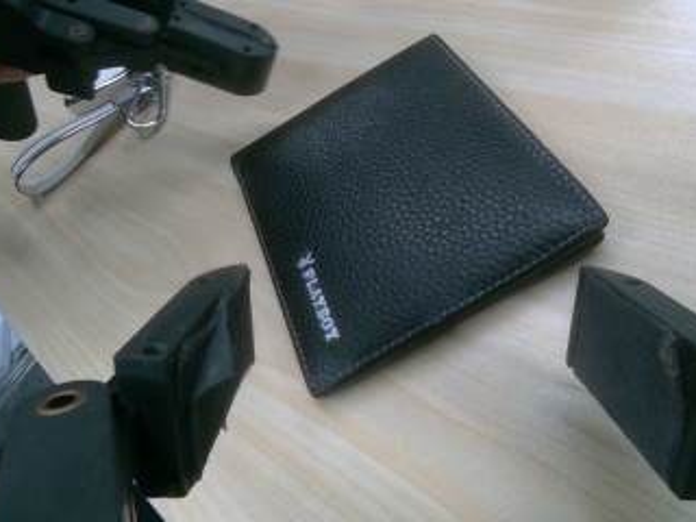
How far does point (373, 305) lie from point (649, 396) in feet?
0.282

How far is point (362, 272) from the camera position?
157mm

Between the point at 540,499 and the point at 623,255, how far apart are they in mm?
71

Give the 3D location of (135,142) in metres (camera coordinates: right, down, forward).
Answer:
(-0.121, -0.068, 0.273)

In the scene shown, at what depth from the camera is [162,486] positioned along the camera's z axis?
0.070 meters

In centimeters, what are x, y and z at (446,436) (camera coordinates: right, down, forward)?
(2.7, 4.8, 12.8)

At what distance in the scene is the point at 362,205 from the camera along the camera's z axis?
171 mm

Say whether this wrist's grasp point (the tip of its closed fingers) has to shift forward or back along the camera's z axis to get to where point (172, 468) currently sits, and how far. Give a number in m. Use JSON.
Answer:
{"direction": "back", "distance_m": 0.043}

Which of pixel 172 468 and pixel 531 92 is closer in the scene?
pixel 172 468

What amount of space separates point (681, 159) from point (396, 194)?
89 millimetres

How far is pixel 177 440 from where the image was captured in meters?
0.067

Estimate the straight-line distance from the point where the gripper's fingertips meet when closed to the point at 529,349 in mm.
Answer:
45

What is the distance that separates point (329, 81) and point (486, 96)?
8.5 centimetres

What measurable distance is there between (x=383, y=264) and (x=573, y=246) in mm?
57

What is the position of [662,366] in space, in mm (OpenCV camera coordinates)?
(48, 16, 70)

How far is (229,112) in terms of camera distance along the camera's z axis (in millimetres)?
249

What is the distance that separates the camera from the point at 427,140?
17.2 cm

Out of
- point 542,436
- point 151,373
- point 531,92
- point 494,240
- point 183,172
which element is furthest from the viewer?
point 183,172

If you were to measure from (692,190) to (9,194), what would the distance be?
0.361 metres

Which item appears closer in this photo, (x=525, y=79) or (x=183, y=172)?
(x=525, y=79)

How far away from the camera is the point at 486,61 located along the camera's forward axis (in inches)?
7.54

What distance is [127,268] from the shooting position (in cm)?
22.1

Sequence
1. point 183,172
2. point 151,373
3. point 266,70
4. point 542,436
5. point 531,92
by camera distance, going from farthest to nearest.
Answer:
point 183,172 → point 266,70 → point 531,92 → point 542,436 → point 151,373

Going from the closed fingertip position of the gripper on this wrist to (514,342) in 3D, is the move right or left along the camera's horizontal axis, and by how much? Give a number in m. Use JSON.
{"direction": "right", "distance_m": 0.034}

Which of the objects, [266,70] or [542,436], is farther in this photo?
[266,70]

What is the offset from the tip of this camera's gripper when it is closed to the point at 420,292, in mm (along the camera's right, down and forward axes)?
(9, 1, 32)

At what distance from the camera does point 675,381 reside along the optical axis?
0.068m
